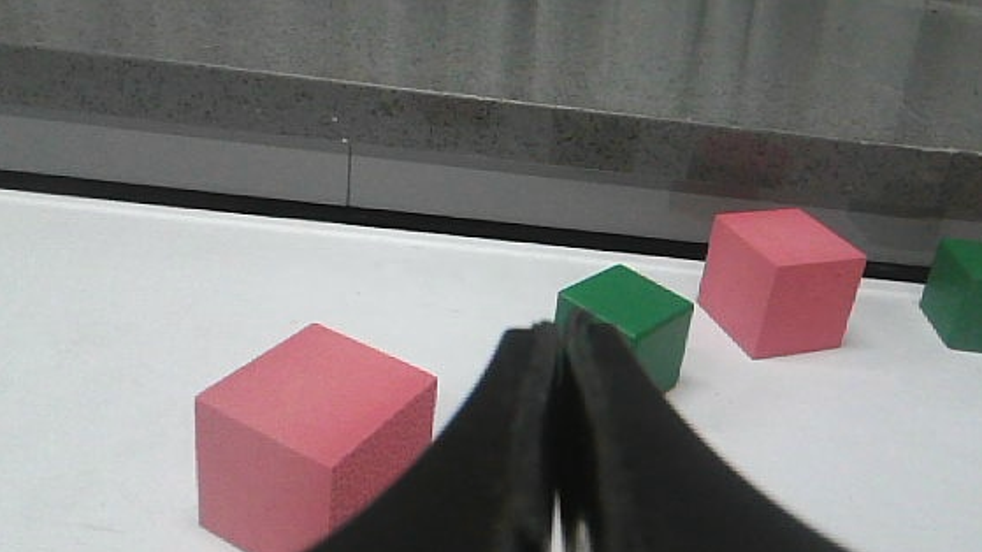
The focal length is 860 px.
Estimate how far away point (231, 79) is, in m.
0.513
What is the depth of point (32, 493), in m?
0.332
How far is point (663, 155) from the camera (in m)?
0.535
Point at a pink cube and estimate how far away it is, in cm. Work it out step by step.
Position in the image: (313, 440)
Edges: (199, 506), (412, 364)
Apparent size = sqrt((412 - 199)^2 + (506 - 364)^2) = 256 px
Real size ≈ 9.1 cm
Depth = focal length * real size / apparent size = 860 * 9.1 / 256 = 30.6 cm
